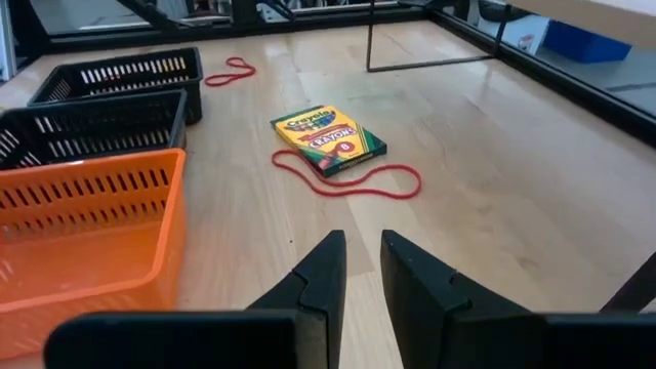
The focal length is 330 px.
From the camera, how far is the surface at column 550, row 310?
Answer:
Around 19.1 cm.
How far back from the lens is the surface at column 462, row 191?
Answer:
That's 27.3 cm.
Figure out whether the surface at column 16, row 29 or the surface at column 21, row 209 is nearer the camera.
Answer:
The surface at column 21, row 209 is in front.
does the camera sit more than 40 cm from the surface at column 327, row 200
Answer:
No
what is distance of the surface at column 125, row 216 to the camera
Answer:
About 24.6 cm from the camera.
Looking at this photo, what's the depth of the surface at column 435, row 200?
Answer:
Estimated at 26.6 cm.
